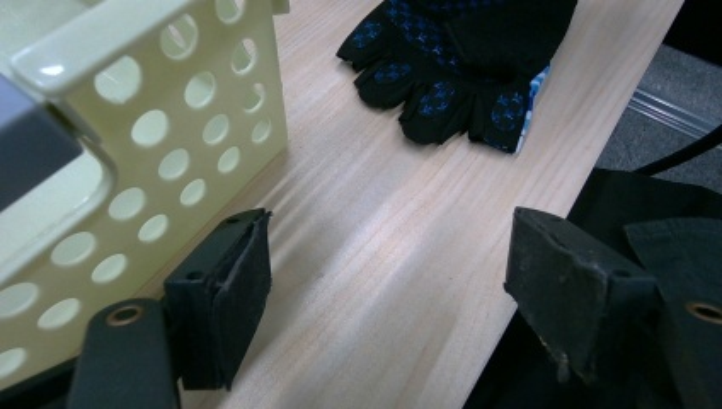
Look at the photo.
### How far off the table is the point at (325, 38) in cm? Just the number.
0.0

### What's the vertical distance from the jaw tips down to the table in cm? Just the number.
1.9

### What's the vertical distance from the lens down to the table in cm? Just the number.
12.2

